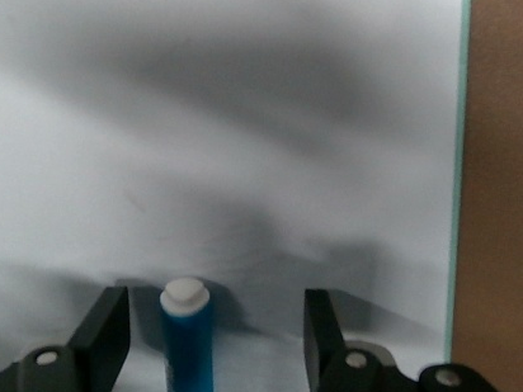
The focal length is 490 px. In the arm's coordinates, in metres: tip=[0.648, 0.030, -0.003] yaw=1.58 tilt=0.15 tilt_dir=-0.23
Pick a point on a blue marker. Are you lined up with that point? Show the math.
Blue marker: pixel (187, 357)
Where the gripper would land: (219, 315)
Offset right in the image ≈ -0.009 m
Offset up in the image ≈ -0.006 m
Image right, in the arm's axes = (cos(yaw), sin(yaw)) = (cos(1.58), sin(1.58)) = (-0.009, 1.000)
Image up, in the arm's axes = (-sin(yaw), cos(yaw)) = (-1.000, -0.009)
Move = offset right * image right + offset up * image up = -0.009 * (-0.009, 1.000) + (-0.006) * (-1.000, -0.009) = (0.006, -0.009) m
New position = tip + move = (0.648, 0.030) + (0.006, -0.009) = (0.654, 0.021) m
Length of the move = sqrt(0.006^2 + (-0.009)^2) = 0.011 m
Lined up (within 0.02 m)? 0.011 < 0.02, so yes
